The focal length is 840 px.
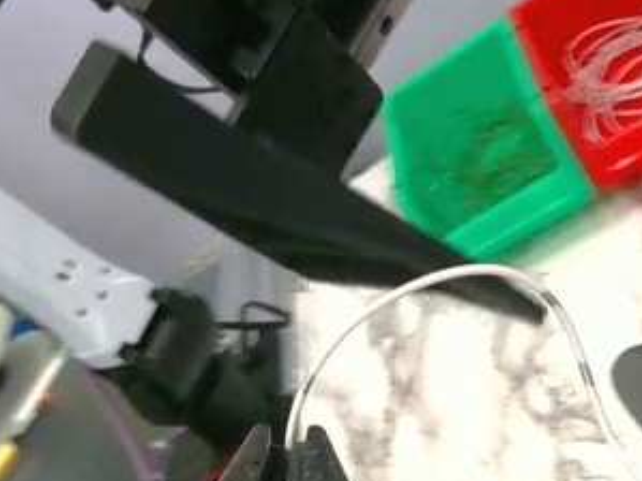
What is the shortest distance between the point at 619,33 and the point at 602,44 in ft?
0.05

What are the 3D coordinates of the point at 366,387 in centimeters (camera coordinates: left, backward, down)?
(-3.4, -62.5, 11.1)

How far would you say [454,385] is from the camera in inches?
22.39

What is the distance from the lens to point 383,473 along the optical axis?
1.840ft

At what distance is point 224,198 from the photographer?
0.19 m

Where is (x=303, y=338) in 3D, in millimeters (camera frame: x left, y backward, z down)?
(15, -715, 84)

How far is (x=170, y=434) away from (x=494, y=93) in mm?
407

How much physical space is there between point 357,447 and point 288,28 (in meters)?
0.42

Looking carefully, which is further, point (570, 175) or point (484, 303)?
point (570, 175)

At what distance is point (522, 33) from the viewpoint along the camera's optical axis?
63.0 cm

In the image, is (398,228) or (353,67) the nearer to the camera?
(398,228)

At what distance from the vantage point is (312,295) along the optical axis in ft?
2.45

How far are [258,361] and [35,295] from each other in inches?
8.84

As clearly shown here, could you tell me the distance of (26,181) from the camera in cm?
88.5

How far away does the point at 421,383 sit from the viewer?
589 mm

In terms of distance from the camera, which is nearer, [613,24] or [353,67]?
[353,67]

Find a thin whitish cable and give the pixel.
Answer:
(484, 271)

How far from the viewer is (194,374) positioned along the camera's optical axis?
1.996 ft
